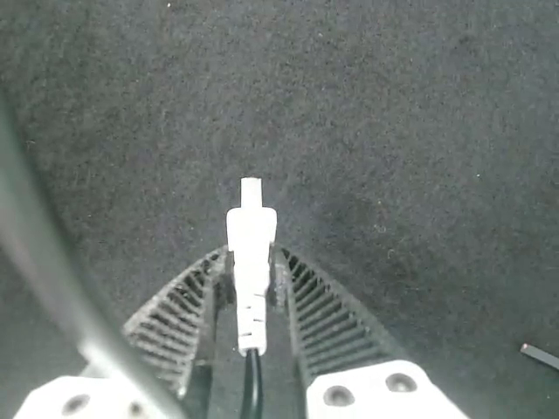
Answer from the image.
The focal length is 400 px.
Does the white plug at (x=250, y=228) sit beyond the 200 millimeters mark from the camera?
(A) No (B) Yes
(A)
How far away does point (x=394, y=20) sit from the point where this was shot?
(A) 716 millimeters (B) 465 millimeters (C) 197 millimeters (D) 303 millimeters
(C)
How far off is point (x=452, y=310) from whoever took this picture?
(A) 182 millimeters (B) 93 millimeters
(A)
